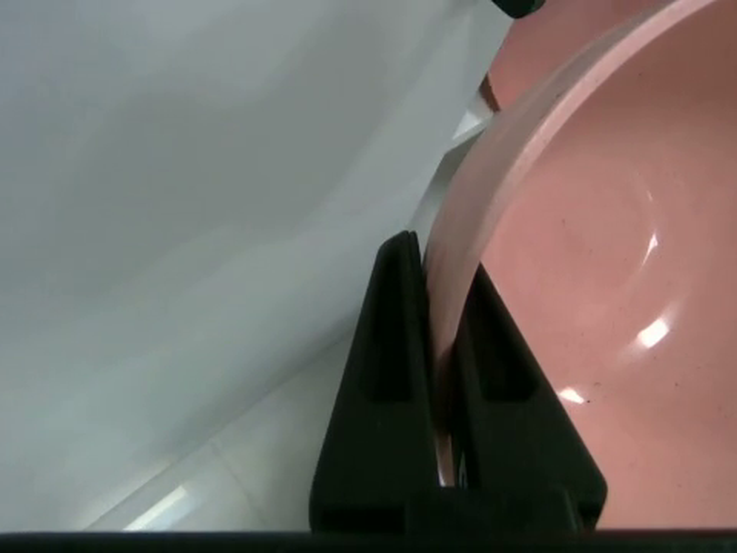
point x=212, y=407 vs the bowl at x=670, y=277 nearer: the bowl at x=670, y=277
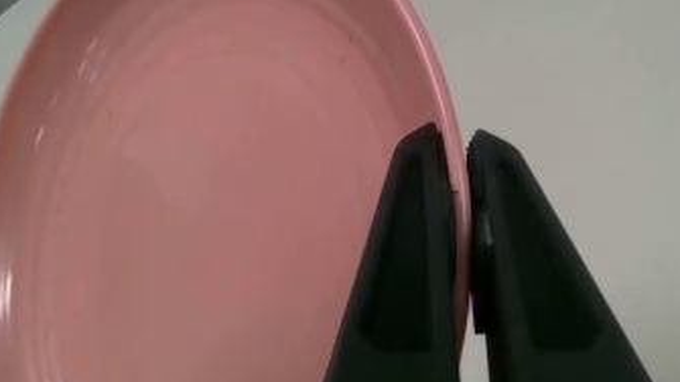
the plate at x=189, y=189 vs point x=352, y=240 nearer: point x=352, y=240
